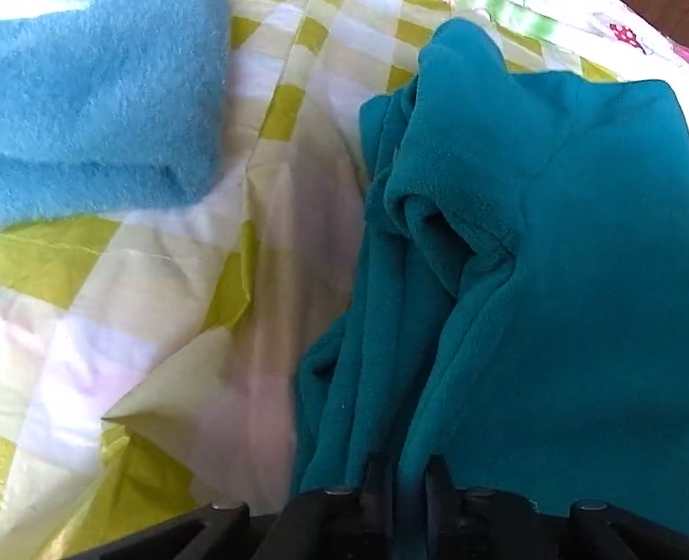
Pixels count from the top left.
[request] how far the point at (40, 428) from the folded light blue fuzzy garment at (53, 77)
[1] 2.5 cm
[2] 14.3 cm
[3] 4.5 cm
[4] 8.0 cm
[reply] [2]
[request] At what distance from the camera does the folded light blue fuzzy garment at (53, 77) appear?
[1] 18.3 cm
[2] 11.1 cm
[reply] [1]
[request] What is the distance between the point at (1, 240) and the point at (586, 331), measured point to point?
[1] 24.3 cm
[2] 13.0 cm
[3] 45.4 cm
[reply] [1]
[request] Roughly how far is the point at (74, 23) from the point at (358, 504) in the actual scene?
[1] 36.5 cm
[2] 15.4 cm
[3] 23.7 cm
[reply] [3]
[request] Find which of the point at (358, 504) and the point at (324, 189) lies farther from the camera.
[1] the point at (358, 504)
[2] the point at (324, 189)
[reply] [2]
[request] How much distance separates the camera from the point at (74, 23)?
[1] 19.6 cm
[2] 10.8 cm
[reply] [1]
[request] Tell me how far it is between the point at (324, 189) and the point at (84, 265).
[1] 8.4 cm
[2] 11.9 cm
[reply] [2]
[request] What's the depth of the point at (1, 240) in this frame?
[1] 19.6 cm
[2] 41.1 cm
[3] 9.3 cm
[reply] [1]
